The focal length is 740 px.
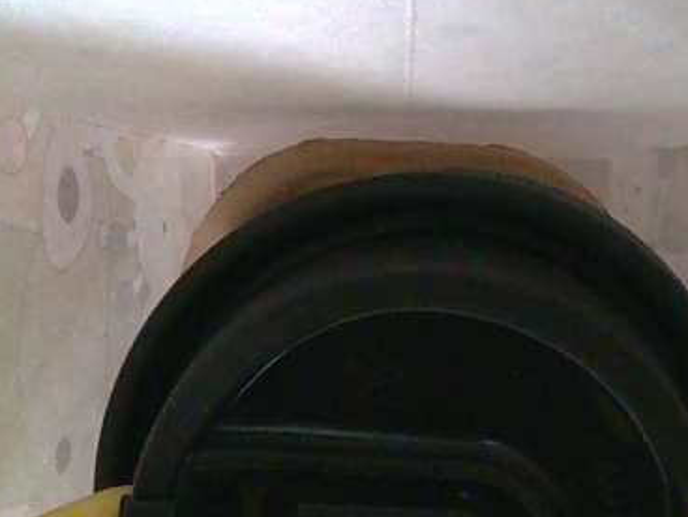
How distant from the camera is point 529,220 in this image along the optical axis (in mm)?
87

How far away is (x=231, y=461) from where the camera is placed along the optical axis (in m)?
0.084

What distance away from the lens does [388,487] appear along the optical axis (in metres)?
0.083

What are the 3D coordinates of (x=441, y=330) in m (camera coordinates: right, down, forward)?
(0.011, 0.008, 0.082)

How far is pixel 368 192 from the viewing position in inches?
3.42

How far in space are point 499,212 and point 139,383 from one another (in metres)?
0.050

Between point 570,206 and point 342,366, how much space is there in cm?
3.3

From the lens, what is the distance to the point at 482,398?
0.082 m

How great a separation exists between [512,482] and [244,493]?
0.099 ft

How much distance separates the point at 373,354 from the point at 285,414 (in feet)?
0.041

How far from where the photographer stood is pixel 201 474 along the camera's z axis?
0.275ft

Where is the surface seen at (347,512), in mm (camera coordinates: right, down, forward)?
(1, 29, 84)

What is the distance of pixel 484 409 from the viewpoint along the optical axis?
3.25 inches

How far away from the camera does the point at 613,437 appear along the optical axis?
8.0cm

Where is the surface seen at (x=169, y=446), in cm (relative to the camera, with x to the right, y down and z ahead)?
(-1.9, 2.1, 8.4)

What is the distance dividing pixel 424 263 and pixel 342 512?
3.0cm

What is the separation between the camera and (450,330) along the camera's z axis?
82 millimetres

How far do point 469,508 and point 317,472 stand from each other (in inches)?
0.69
